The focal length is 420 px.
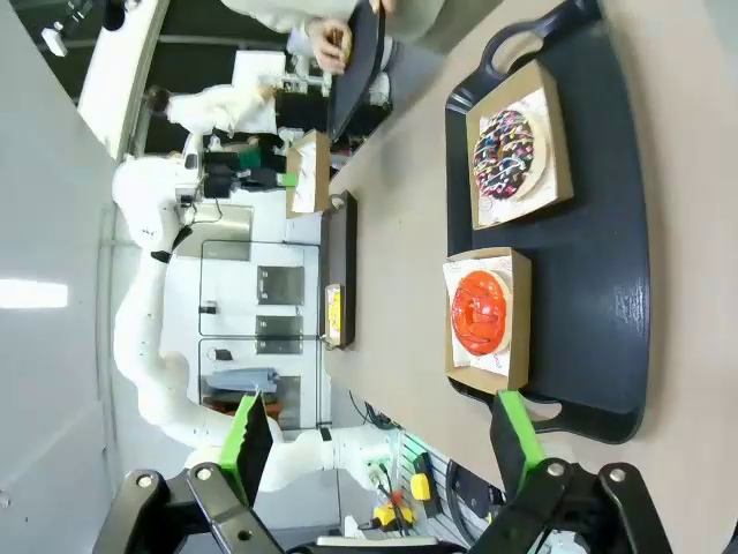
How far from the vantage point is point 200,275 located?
13.985 ft

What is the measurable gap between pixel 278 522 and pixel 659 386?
15.952 feet

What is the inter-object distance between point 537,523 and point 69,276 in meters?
3.860

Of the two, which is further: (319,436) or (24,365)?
(24,365)

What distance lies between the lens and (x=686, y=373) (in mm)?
231

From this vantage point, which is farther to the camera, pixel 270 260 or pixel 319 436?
pixel 270 260

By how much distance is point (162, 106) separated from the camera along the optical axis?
7.998ft

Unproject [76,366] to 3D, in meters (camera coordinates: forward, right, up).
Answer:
(3.010, -2.593, -0.701)

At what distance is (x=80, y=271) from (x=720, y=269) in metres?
4.136

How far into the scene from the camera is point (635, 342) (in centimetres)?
27.5

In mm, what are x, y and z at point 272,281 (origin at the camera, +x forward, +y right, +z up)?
(4467, -1061, 65)

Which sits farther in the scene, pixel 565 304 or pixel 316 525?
pixel 316 525

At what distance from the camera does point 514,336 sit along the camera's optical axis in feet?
1.251

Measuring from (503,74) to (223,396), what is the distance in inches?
176.33

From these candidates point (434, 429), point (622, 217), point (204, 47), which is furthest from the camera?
point (204, 47)

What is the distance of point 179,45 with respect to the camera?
414.9 centimetres

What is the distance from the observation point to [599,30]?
286 mm

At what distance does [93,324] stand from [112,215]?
4.080ft

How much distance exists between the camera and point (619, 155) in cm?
28.8

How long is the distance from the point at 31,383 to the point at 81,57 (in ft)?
12.766

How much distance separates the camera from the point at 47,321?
8.180 feet

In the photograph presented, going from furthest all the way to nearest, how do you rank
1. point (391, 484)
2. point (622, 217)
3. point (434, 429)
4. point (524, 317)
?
1. point (391, 484)
2. point (434, 429)
3. point (524, 317)
4. point (622, 217)

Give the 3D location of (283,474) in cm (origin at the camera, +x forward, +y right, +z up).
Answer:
(96.6, -22.0, -47.3)
